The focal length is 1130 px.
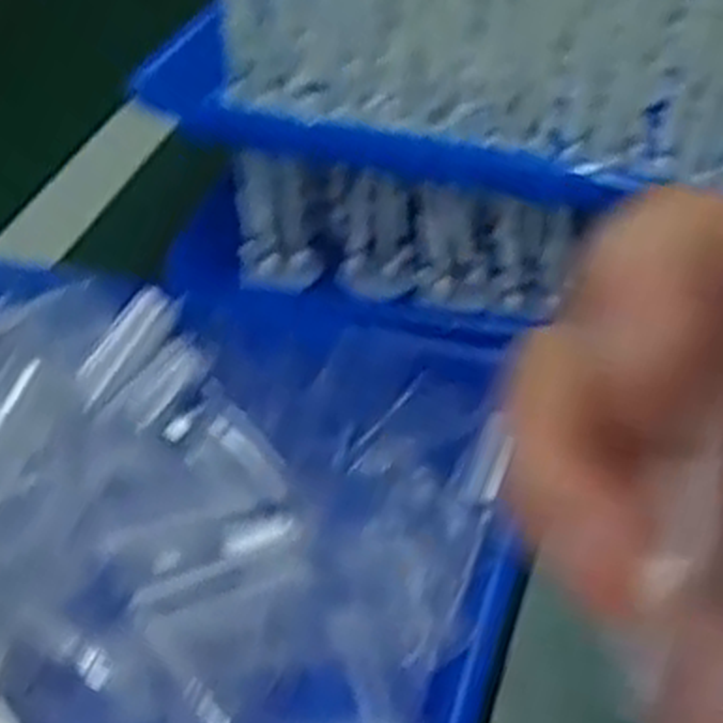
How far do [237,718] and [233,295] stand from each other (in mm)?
219

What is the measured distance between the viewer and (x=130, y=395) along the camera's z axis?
17.41 inches

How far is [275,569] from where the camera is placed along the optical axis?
369 mm

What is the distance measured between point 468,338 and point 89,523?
0.621 feet

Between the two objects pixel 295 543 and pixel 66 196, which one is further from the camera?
pixel 66 196

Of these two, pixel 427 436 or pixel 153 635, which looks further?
pixel 427 436

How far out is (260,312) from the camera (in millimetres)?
513

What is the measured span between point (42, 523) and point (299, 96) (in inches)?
8.97

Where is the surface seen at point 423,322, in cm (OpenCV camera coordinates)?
(2.8, -1.8, 50.9)

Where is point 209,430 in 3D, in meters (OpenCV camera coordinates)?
(-0.058, 0.027, 0.439)

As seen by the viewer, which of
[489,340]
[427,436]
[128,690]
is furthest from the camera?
[489,340]

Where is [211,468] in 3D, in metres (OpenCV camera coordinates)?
(-0.055, 0.039, 0.421)

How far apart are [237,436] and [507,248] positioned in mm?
175

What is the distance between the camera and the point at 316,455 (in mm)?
436

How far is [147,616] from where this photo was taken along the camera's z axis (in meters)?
0.368

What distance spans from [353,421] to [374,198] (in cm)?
14.8

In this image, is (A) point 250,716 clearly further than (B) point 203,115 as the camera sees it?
No

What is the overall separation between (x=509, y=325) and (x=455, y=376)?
0.148 ft

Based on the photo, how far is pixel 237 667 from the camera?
366 mm

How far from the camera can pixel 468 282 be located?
1.772 feet

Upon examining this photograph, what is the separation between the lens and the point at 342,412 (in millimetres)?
455

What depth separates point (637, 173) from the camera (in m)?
0.451

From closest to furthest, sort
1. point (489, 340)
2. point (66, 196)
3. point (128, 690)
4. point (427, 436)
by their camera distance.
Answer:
point (128, 690) → point (427, 436) → point (489, 340) → point (66, 196)
